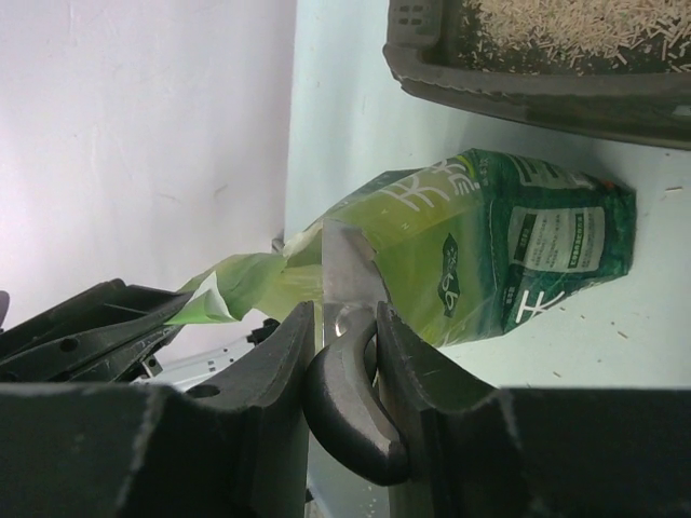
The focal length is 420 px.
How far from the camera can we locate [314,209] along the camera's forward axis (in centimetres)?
78.0

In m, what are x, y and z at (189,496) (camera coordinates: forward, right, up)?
(0.041, -0.016, -0.023)

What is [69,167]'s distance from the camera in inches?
26.73

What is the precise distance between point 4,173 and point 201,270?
14.03 inches

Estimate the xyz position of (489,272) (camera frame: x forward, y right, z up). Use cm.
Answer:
(29.5, 9.7, -0.7)

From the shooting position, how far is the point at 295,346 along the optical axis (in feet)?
0.33

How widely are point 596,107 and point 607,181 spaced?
0.10 m

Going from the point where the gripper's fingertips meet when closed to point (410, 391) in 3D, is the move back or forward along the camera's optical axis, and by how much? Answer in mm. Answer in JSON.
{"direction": "back", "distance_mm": 76}

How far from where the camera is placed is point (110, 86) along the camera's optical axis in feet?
2.16

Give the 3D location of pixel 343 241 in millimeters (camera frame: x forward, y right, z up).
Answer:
(183, -3, 9)

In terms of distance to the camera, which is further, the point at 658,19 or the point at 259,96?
the point at 259,96

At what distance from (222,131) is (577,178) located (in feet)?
2.06

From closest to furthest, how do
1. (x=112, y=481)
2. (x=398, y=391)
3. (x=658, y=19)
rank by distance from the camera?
(x=112, y=481) → (x=398, y=391) → (x=658, y=19)

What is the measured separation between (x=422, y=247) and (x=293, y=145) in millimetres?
645

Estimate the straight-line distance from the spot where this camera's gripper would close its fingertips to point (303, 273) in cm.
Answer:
10.1

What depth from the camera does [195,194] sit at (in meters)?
0.80

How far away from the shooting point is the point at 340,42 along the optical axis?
24.46 inches

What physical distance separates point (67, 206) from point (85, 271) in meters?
0.13

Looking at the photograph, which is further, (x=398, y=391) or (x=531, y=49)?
(x=531, y=49)

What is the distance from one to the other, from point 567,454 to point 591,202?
0.34 meters

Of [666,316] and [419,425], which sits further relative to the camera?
[666,316]

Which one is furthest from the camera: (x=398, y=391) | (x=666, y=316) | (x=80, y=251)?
(x=80, y=251)

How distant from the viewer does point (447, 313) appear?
0.26m

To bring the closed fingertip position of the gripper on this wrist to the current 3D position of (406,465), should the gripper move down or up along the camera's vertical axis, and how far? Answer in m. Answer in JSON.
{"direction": "down", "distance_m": 0.020}

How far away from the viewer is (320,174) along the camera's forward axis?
2.421 feet

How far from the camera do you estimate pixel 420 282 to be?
9.59 inches

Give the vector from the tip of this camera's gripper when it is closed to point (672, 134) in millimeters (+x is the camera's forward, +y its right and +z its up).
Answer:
(73, 173, 85)
